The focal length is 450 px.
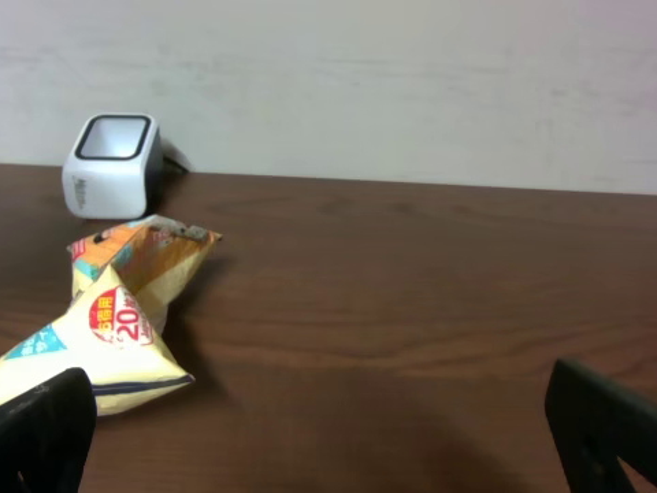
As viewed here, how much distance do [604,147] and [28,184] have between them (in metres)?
0.744

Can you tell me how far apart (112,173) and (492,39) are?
45.2cm

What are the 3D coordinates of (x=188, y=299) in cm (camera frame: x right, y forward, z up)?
(-12.0, 37.4, -4.5)

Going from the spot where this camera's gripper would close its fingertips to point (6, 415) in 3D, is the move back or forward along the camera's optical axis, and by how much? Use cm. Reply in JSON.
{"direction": "back", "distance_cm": 2.4}

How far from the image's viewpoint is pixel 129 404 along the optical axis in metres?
0.225

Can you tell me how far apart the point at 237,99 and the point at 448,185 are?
0.985ft

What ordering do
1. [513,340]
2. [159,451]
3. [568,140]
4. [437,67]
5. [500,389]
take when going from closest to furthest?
[159,451] < [500,389] < [513,340] < [437,67] < [568,140]

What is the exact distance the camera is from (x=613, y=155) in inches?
23.19

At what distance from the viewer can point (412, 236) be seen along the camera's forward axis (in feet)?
1.591

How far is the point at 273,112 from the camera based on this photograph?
0.565 meters

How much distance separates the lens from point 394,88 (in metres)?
0.549

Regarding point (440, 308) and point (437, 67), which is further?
point (437, 67)

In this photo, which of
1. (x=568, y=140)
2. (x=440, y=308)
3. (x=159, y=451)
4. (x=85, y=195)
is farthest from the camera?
(x=568, y=140)

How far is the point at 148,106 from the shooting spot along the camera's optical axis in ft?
1.840

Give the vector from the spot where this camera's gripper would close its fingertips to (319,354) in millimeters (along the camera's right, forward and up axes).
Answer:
(-3, 234, -45)

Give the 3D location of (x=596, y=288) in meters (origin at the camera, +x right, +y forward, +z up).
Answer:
(0.248, 0.420, -0.039)

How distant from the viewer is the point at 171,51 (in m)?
0.528

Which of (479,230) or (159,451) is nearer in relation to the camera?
(159,451)

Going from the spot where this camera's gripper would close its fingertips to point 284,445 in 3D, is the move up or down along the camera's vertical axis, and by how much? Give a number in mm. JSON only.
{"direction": "down", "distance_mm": 84}

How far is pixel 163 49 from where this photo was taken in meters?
0.527

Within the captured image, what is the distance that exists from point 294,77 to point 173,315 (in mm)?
334

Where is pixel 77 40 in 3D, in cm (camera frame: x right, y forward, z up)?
(-30.5, 52.2, 25.0)

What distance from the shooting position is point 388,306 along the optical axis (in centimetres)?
38.1

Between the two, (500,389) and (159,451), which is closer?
(159,451)

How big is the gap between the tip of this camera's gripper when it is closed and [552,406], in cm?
5.1

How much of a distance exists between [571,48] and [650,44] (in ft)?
0.293

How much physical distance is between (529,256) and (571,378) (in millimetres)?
404
